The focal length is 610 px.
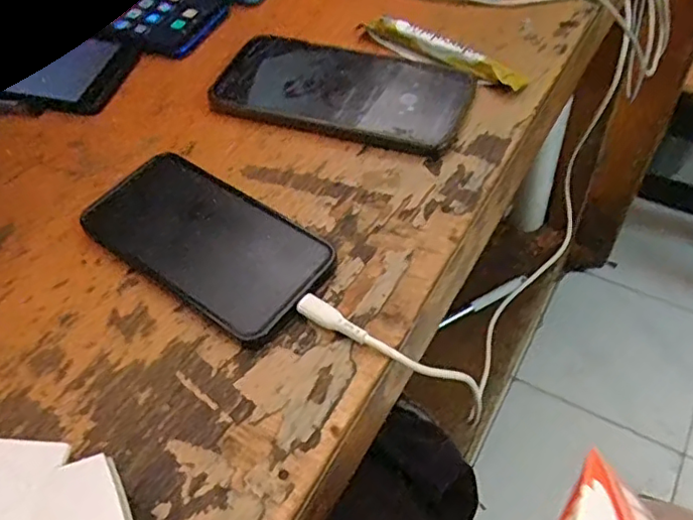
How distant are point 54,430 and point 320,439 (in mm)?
125

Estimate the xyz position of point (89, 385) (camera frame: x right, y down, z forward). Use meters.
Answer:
(-0.126, 0.061, 0.297)

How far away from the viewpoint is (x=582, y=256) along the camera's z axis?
42.79 inches

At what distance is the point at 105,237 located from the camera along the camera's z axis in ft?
1.14

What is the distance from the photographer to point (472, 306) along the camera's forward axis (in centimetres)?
101.1

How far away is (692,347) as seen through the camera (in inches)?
45.13

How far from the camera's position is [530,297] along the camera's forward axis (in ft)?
3.32

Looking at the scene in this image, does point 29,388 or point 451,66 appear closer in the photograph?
point 29,388

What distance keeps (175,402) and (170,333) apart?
0.04 metres

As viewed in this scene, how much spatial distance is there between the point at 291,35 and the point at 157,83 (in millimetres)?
106

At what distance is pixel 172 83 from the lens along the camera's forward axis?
44.3 cm

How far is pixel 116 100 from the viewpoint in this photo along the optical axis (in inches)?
17.09

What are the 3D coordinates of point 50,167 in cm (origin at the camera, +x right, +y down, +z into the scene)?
(-18.9, -5.9, 38.7)

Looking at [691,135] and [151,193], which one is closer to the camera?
[151,193]

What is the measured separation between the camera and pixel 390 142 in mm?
376

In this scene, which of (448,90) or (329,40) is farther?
(329,40)

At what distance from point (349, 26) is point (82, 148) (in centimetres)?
20.8

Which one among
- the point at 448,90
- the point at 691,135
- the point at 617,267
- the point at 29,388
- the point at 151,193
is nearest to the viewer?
the point at 29,388

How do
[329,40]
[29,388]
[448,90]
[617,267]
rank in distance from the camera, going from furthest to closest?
[617,267]
[329,40]
[448,90]
[29,388]

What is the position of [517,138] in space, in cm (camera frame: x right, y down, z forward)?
(10.5, -7.4, 37.2)

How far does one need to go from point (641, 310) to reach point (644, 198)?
221 millimetres

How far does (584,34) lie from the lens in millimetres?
422

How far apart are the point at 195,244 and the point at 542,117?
232 millimetres
